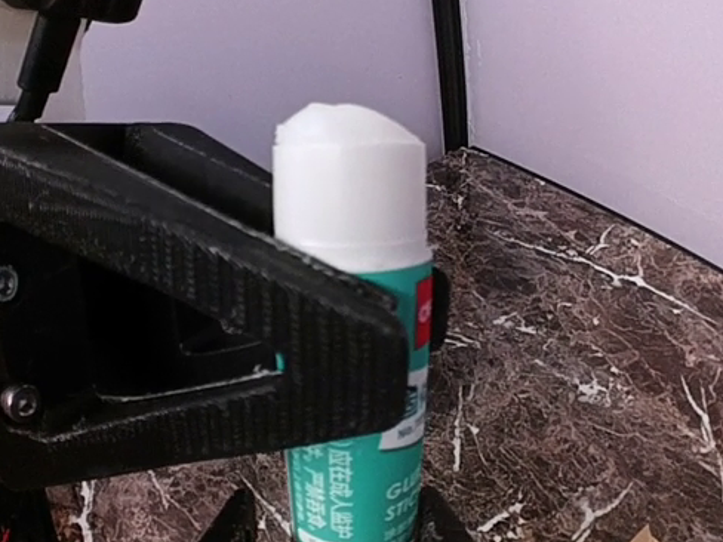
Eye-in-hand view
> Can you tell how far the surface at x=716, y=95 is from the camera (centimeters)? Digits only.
42.9
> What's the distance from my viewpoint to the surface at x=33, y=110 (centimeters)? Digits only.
9.4
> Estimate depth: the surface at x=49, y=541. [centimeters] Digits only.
34.3
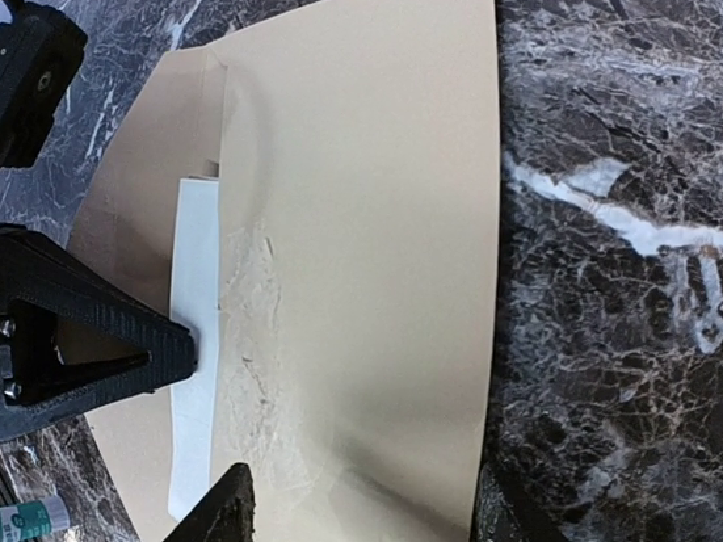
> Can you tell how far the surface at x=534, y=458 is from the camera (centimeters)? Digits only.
9.3
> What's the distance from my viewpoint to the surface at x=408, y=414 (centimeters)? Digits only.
10.5
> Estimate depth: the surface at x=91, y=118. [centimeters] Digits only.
20.6
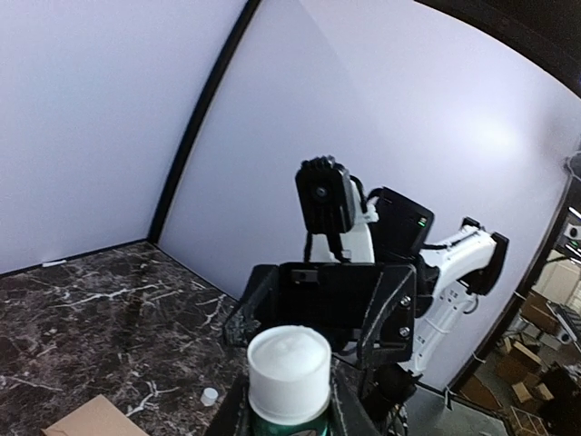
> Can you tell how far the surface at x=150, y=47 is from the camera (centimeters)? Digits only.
58.1
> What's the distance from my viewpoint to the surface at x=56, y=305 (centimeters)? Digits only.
46.3
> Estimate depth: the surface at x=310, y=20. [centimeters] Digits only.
73.5
